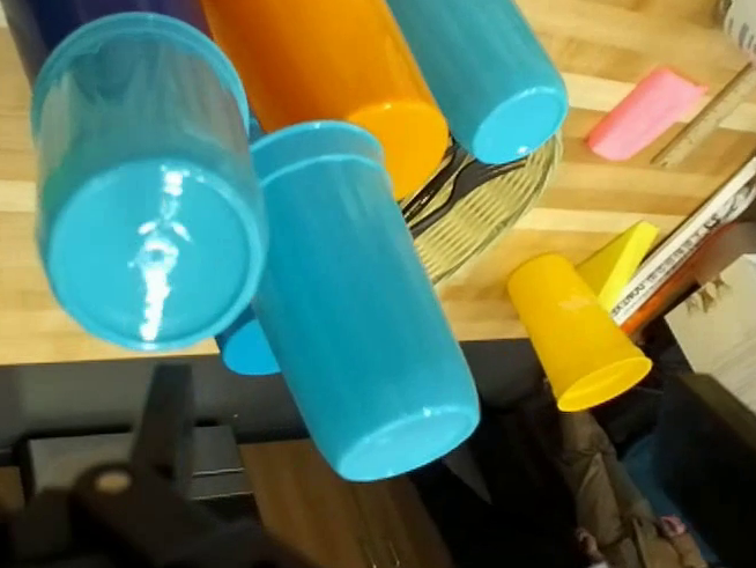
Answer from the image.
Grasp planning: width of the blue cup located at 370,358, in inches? 2.4in.
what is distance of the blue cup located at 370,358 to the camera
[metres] 0.276m.
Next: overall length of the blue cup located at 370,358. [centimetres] 12.7cm.
